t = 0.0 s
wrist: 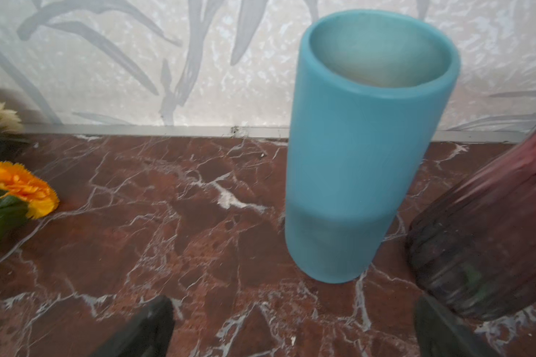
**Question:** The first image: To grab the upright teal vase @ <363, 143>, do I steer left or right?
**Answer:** My answer: right.

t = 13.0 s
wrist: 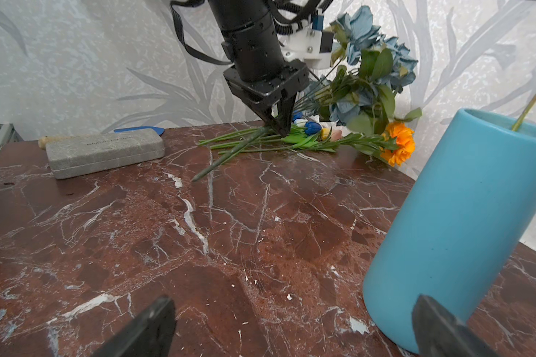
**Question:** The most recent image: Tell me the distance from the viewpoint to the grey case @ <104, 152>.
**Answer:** Close to 409 mm.

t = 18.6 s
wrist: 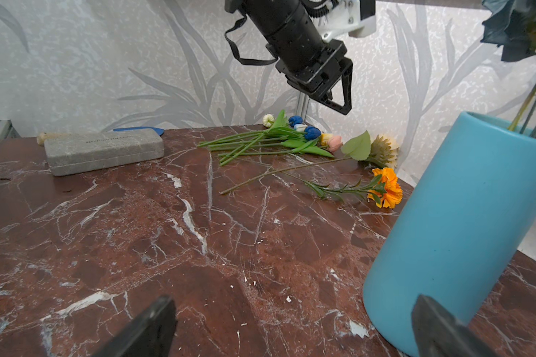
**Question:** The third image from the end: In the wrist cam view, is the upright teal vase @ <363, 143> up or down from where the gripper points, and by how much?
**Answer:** About 45 mm up.

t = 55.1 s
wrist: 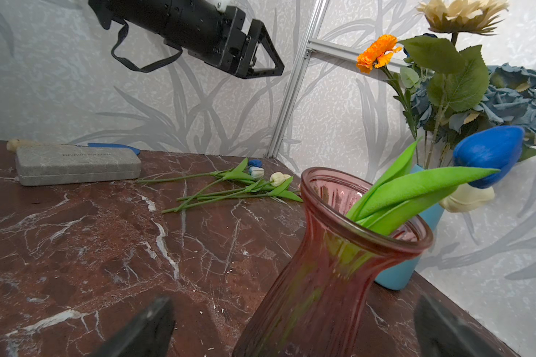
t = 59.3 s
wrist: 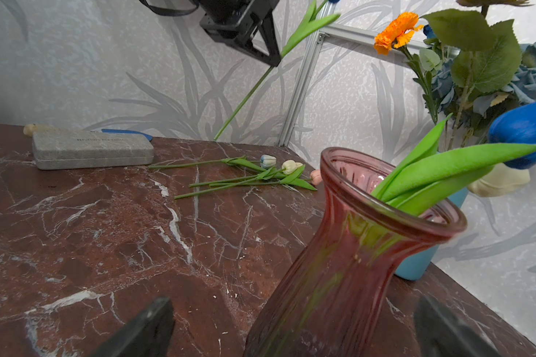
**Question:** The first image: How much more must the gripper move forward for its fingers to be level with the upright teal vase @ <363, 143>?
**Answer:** 46 mm or so.

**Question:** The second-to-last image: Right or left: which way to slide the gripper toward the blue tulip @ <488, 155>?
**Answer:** Confirmed: right.

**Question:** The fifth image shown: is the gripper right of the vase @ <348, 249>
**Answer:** Nope

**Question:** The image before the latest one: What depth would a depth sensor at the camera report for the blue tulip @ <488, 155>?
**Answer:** Close to 162 mm.

